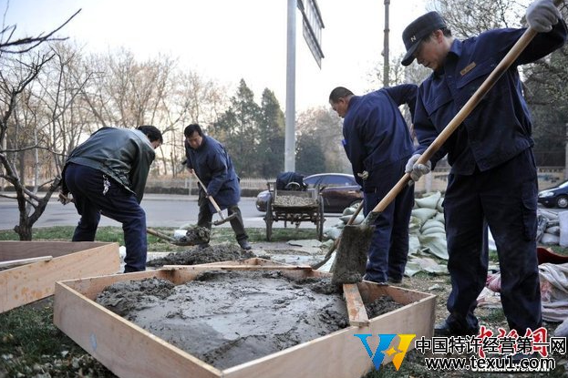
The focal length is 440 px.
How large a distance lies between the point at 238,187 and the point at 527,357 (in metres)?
4.72

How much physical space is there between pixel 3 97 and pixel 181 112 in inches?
1076

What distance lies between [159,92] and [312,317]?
30.2 metres

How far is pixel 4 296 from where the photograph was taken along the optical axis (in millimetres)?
2979

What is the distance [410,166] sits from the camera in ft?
8.94

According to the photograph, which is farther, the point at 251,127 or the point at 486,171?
the point at 251,127

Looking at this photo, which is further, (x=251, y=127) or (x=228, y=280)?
(x=251, y=127)

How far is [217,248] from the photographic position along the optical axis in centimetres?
487

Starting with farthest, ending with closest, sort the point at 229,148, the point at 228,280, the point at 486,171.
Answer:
1. the point at 229,148
2. the point at 228,280
3. the point at 486,171

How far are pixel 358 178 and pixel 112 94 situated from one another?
92.1 ft

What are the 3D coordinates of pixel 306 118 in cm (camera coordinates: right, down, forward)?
(232, -714, 4472)

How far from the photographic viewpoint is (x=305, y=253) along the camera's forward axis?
20.6 ft

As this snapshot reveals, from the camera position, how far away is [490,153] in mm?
2289

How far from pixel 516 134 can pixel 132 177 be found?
9.88ft

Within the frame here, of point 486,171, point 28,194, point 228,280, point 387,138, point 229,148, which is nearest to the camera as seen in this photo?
point 486,171

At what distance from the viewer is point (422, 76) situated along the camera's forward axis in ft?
82.2

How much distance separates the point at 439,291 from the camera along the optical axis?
402 cm

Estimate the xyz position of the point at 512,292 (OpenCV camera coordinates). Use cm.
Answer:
(120, 54, 229)

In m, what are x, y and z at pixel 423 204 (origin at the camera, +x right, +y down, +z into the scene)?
(2.47, 0.27, 7.79)

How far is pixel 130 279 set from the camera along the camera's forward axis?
3.10m

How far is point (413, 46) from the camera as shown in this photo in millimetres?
2574

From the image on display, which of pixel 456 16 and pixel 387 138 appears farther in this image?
pixel 456 16

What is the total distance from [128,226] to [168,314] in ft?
4.90
